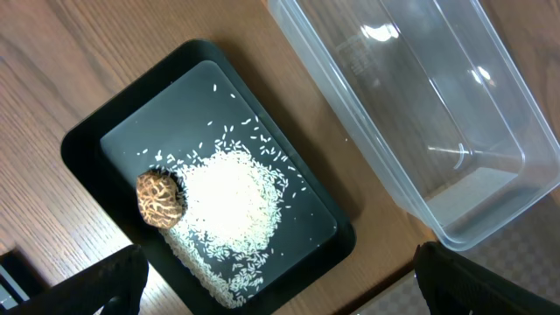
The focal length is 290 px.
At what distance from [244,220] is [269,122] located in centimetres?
11.6

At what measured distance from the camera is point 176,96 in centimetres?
31.2

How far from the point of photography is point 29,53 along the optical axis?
0.302 metres

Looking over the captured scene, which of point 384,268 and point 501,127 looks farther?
point 384,268

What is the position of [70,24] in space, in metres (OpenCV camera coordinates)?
(-0.228, -0.143, 0.302)

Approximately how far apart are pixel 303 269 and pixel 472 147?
9.76 inches

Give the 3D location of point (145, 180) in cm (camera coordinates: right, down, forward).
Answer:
(-14.3, 2.4, 29.7)

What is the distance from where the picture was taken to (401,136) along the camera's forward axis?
335mm

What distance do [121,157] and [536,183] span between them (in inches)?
16.35

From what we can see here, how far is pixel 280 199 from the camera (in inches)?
12.92

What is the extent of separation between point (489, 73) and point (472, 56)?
0.070 ft

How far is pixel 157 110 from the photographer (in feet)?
1.024

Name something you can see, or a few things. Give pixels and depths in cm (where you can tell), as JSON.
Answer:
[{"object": "black tray", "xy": [87, 150], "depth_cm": 30.8}, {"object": "clear tub", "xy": [420, 114]}]

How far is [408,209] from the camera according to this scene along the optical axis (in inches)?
12.71

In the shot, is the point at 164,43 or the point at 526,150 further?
the point at 164,43

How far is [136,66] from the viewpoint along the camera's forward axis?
1.017 ft

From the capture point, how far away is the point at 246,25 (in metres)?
0.315

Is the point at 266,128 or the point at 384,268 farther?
the point at 384,268
